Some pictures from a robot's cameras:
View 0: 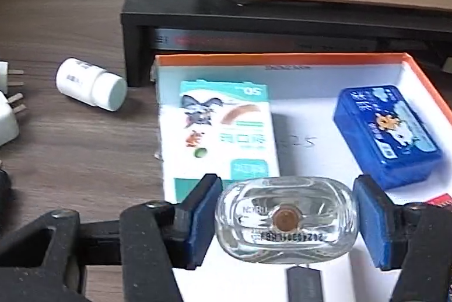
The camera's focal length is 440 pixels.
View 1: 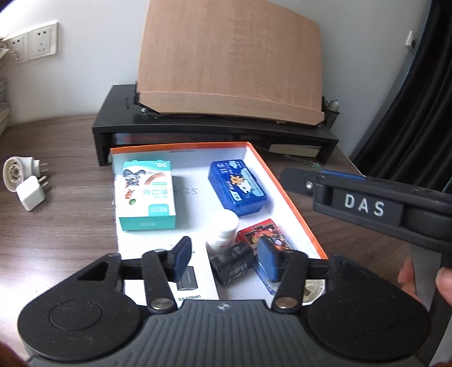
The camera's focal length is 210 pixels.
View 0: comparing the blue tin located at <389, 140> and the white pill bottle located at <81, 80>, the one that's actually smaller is the white pill bottle.
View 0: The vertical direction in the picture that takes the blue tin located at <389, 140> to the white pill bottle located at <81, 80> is up.
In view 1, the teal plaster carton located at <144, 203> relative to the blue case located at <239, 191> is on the left.
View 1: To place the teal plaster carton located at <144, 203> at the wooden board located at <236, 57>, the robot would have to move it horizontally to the right in the image.
